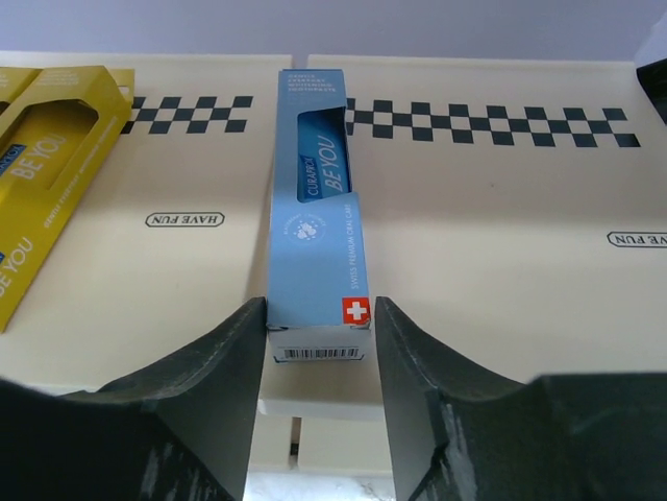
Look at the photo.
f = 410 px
Do you know how wide the blue carton is? Tell me briefly.
=> Somewhere near 3.6 cm.
Let me know the depth of the blue carton. Tell me briefly.
=> About 14.2 cm from the camera.
